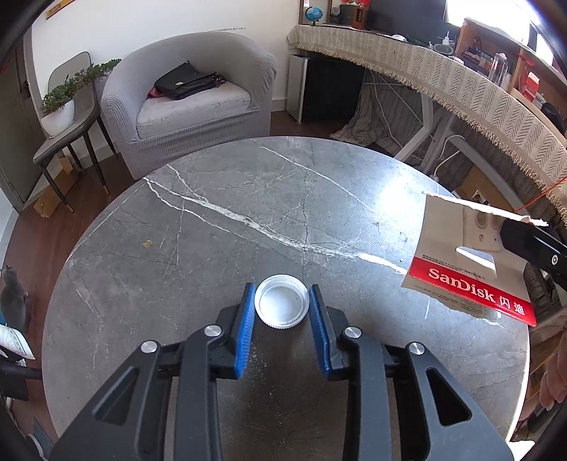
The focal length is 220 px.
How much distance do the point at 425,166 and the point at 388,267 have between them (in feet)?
3.498

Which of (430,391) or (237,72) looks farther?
(237,72)

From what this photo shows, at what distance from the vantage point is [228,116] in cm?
77.6

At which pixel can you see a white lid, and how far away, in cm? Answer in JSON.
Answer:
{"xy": [281, 301], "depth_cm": 12.1}

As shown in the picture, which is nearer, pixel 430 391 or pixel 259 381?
pixel 430 391

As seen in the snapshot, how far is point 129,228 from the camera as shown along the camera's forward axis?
15.6 cm

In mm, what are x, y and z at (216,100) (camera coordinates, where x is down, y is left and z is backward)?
(-536, 259, -723)

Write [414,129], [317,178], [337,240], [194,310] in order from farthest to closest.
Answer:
1. [414,129]
2. [317,178]
3. [337,240]
4. [194,310]

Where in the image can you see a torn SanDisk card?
(471, 269)

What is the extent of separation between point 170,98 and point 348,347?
43.23 inches

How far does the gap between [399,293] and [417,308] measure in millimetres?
19

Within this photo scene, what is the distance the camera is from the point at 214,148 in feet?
0.740

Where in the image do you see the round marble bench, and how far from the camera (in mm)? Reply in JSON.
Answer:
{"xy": [212, 227], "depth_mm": 162}

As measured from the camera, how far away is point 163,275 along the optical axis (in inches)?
5.33

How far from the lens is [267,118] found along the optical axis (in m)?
0.888

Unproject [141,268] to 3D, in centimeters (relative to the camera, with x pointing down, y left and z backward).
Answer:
(2.5, 10.4, -13.7)

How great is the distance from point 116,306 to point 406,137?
1473 mm

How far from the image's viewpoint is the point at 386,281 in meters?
0.142

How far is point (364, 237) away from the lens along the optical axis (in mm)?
164

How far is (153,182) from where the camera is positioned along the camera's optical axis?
19.0cm
